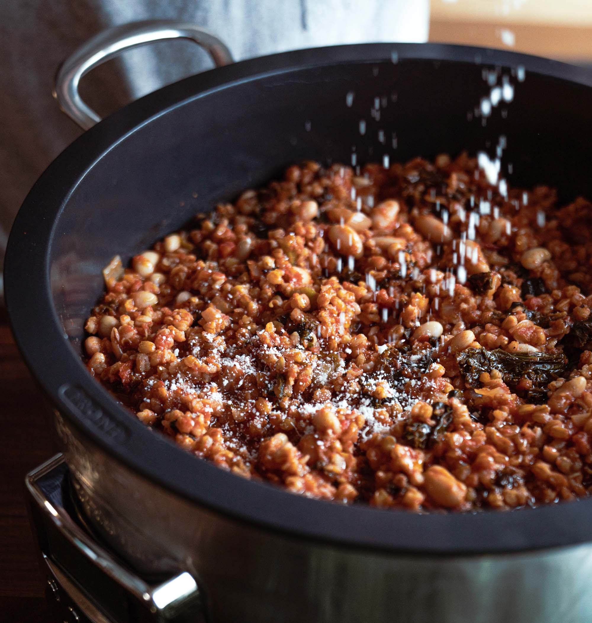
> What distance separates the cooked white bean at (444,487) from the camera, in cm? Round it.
36 centimetres
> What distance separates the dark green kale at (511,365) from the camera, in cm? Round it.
42 centimetres
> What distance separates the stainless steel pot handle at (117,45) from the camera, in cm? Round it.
46 centimetres
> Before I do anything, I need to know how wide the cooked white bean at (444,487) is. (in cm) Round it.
1 centimetre
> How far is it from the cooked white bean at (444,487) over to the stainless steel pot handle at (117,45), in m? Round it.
0.25 metres
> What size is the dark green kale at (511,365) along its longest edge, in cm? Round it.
5 centimetres
